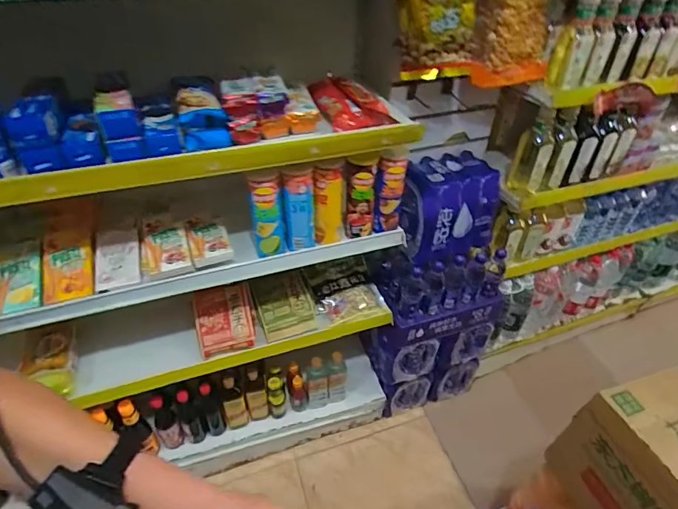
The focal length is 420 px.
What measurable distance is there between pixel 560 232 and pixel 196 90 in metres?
1.166

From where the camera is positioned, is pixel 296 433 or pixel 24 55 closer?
pixel 24 55

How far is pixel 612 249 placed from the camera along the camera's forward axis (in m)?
1.526

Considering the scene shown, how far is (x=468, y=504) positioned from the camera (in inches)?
53.06

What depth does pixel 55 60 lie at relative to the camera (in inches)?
32.10

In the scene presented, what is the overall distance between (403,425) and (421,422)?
0.067m

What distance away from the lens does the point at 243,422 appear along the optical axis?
1.368 m

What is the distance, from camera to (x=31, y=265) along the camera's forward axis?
0.851m

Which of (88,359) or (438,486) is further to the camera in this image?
(438,486)

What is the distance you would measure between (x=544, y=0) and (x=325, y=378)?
1134 millimetres

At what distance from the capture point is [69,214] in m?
0.997

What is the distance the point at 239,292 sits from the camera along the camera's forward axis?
3.772ft

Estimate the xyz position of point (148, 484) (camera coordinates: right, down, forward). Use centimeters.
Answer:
(-16.8, 20.3, 37.1)

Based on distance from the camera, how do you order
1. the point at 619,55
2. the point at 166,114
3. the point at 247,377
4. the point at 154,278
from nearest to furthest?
the point at 166,114 → the point at 154,278 → the point at 619,55 → the point at 247,377

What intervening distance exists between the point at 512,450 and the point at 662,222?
989 mm

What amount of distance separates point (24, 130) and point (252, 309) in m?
0.651

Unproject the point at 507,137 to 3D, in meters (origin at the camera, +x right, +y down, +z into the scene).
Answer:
(0.560, -0.390, 1.400)

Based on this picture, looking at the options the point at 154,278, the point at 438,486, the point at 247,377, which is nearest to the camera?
the point at 154,278

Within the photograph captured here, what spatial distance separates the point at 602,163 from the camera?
1231 millimetres

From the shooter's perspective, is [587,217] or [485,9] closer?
[485,9]

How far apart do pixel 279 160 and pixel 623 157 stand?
106.4cm

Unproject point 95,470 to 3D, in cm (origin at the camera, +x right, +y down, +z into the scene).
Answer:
(-20.0, 17.7, 34.5)

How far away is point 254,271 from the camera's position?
0.924m
